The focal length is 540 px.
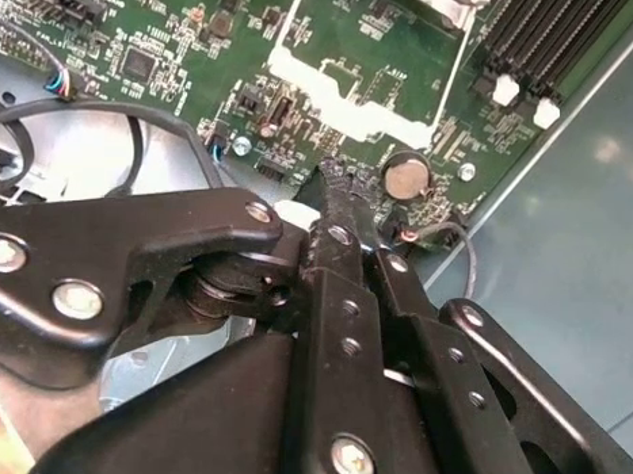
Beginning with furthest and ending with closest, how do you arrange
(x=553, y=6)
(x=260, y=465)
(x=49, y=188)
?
(x=49, y=188), (x=553, y=6), (x=260, y=465)

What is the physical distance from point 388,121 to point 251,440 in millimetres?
134

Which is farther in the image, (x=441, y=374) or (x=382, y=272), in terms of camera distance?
(x=382, y=272)

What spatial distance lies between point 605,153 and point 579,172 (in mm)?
12

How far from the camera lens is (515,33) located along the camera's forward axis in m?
0.21

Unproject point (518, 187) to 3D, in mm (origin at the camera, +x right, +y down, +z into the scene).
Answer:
(88, -22, 238)

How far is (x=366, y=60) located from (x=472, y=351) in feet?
0.48

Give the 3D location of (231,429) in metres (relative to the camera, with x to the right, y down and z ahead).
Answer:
(-0.011, 0.024, 0.066)

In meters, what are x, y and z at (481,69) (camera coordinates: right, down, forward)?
(0.062, -0.063, 0.203)

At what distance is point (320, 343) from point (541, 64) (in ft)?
0.59

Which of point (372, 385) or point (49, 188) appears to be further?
point (49, 188)

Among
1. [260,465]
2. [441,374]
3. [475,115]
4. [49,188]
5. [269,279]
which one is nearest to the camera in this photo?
[260,465]

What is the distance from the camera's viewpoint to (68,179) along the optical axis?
25.7 centimetres

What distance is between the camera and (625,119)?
0.20 metres

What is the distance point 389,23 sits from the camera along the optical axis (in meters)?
0.21

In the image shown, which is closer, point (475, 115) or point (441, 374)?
point (441, 374)

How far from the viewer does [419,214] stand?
25.7 cm

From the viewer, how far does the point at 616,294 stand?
17.2 centimetres

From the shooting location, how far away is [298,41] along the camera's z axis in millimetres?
209

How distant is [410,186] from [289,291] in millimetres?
139

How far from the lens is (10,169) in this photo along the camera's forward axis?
0.831ft

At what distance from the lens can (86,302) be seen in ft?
0.22

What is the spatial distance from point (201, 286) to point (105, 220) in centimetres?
2.8
